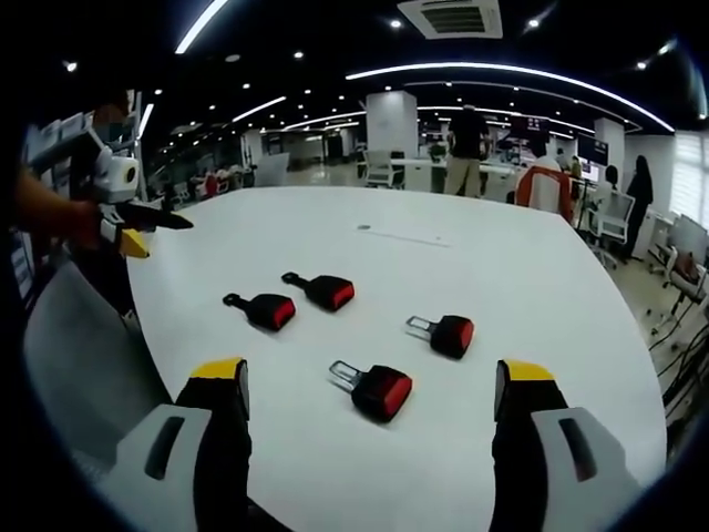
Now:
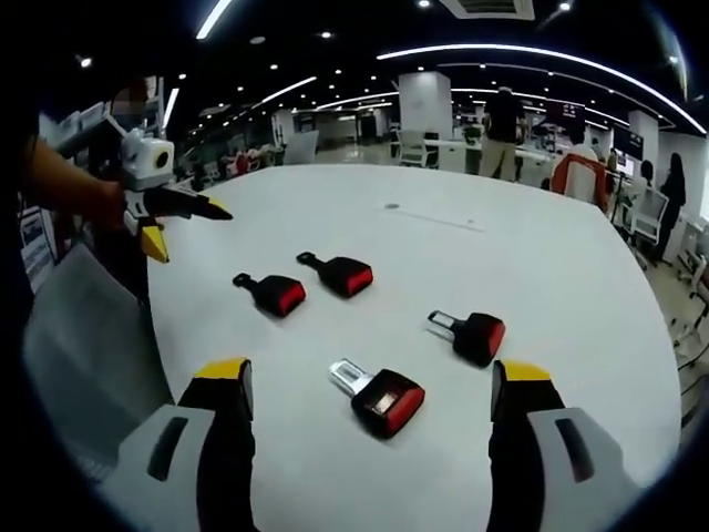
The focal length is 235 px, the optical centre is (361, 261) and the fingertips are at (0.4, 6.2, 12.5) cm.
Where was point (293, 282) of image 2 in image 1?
[283, 298]
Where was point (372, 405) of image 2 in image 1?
[371, 393]
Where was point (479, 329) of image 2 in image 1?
[452, 330]
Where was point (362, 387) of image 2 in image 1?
[358, 382]
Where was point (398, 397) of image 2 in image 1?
[391, 384]
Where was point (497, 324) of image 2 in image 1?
[467, 323]
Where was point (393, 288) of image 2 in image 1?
[373, 301]
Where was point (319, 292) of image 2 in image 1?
[307, 307]
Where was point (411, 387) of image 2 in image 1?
[401, 376]
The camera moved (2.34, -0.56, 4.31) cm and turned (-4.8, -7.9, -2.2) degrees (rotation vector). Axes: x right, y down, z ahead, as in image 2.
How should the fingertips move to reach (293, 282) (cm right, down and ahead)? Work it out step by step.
Match in image 1: (283, 298)
Lens distortion: small
Without the rotation = (283, 298) rotated by (4.8, 7.9, 2.2) degrees = (317, 275)
Disparity in x = 317 - 293 = 24 px
Pixels from centre = 317 - 361 = -44 px
Depth = (focal length * move right - pixels from centre * move ahead) / disparity = (235 * 2.34 - (-44) * 4.31) / 24 = (549.9 - (-189.64)) / 24 = 739.54 / 24 = 30.8 cm
Right of the camera: about -9.2 cm
Down from the camera: about 2.7 cm
From the fingertips = (right, down, depth) - fingertips = (-9.2, 2.7, 30.8) - (0.4, 6.2, 12.5) = (-9.6, -3.5, 18.3) cm
Between the fingers? no
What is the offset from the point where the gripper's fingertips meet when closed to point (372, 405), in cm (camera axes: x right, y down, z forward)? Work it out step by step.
Match in image 1: (371, 393)
Lens distortion: too large to triangulate
Depth: about 16.4 cm
Right of the camera: about 0.9 cm
Down from the camera: about 11.6 cm
From the fingertips = (right, down, depth) - fingertips = (0.9, 11.6, 16.4) - (0.4, 6.2, 12.5) = (0.5, 5.4, 3.9) cm
Between the fingers? no
